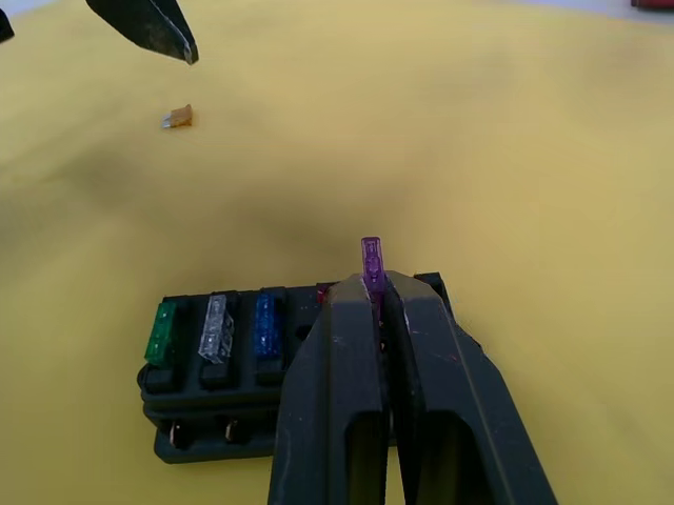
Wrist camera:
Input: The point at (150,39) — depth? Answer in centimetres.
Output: 12.3 cm
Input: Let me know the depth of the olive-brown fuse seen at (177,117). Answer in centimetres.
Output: 26.2 cm
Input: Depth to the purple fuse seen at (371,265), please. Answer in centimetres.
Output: 9.7 cm
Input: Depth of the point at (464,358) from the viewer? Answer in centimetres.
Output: 6.6 cm
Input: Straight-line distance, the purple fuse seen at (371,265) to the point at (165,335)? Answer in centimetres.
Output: 6.9 cm
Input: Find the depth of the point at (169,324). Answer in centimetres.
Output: 12.7 cm
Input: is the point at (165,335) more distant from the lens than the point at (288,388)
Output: Yes
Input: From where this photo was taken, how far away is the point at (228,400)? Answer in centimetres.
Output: 12.1 cm
